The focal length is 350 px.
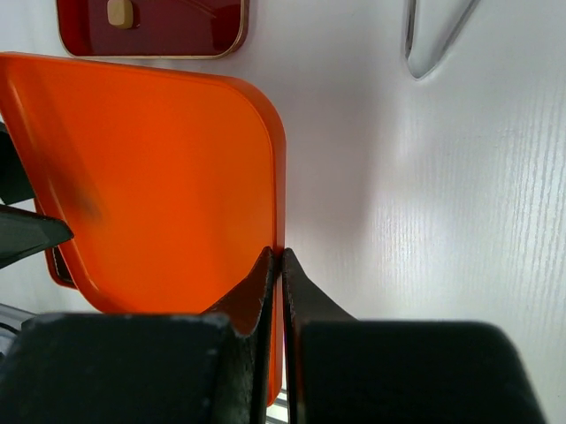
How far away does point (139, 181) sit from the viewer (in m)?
0.189

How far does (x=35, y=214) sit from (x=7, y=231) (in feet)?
0.052

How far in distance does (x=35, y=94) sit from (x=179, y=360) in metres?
0.216

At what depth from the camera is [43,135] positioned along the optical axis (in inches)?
7.99

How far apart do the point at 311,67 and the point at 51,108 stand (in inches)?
7.55

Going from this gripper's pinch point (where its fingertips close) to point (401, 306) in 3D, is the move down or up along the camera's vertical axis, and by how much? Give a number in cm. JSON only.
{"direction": "down", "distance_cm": 6.6}

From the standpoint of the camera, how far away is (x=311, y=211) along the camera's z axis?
0.319m

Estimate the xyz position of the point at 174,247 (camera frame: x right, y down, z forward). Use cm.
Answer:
(-6.3, 2.1, 19.9)

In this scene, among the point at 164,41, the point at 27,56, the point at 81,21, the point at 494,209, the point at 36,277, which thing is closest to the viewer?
the point at 27,56

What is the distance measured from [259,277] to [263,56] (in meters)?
0.253

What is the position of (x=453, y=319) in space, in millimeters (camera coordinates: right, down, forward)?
(141, 90, 286)

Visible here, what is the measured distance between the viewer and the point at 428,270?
0.941 feet

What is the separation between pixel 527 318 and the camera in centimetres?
26.4

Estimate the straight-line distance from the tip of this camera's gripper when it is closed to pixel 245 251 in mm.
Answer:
25

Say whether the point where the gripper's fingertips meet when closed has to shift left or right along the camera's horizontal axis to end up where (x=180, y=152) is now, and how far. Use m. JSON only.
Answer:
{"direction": "left", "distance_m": 0.046}

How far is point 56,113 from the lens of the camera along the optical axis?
7.49 inches

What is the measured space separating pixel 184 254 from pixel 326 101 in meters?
0.176

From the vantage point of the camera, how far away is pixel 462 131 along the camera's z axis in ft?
0.830

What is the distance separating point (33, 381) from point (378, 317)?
31.6cm

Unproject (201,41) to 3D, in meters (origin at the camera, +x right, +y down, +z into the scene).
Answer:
(-0.079, -0.162, 0.326)

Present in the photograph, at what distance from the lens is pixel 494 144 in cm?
24.6

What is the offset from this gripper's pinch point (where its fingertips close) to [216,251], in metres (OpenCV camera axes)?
(-0.033, 0.003, 0.031)

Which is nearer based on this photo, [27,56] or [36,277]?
[27,56]

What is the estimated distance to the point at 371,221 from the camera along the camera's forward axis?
11.70 inches

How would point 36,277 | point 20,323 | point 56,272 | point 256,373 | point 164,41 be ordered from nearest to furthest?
point 256,373
point 164,41
point 56,272
point 36,277
point 20,323

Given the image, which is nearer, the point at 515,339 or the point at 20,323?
the point at 515,339

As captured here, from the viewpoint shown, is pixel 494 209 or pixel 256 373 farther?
pixel 494 209
